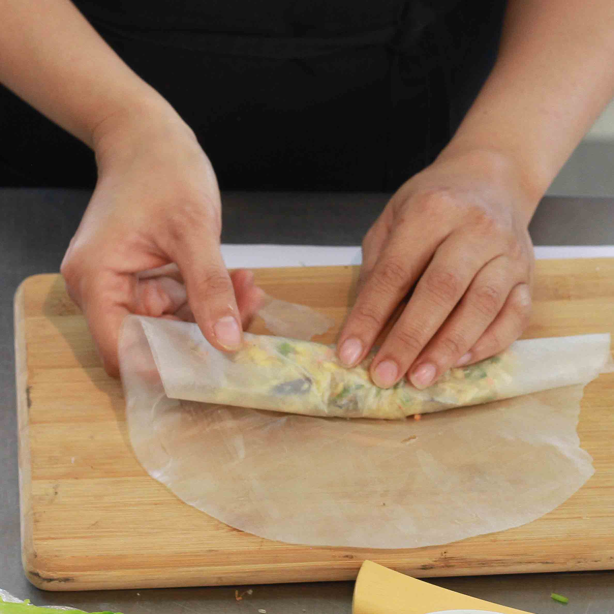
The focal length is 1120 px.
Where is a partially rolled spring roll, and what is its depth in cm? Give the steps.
Pixel: (344, 386)
Edge pixels: (160, 371), (591, 375)
Apparent size = sqrt((591 - 160)**2 + (375 - 371)**2) = 431 px
True size ~ 21.0 cm
Depth = focal length * true size / apparent size = 1120 * 21.0 / 431 = 54.6 cm
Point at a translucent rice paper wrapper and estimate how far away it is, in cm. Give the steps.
Pixel: (366, 452)
Edge pixels: (134, 449), (588, 456)
Apparent size = sqrt((588 - 134)**2 + (456 - 449)**2) = 454 px
True size ~ 21.0 cm
Depth = focal length * true size / apparent size = 1120 * 21.0 / 454 = 51.8 cm
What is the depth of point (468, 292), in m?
0.555
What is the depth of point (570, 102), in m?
0.626
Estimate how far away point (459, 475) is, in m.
0.511
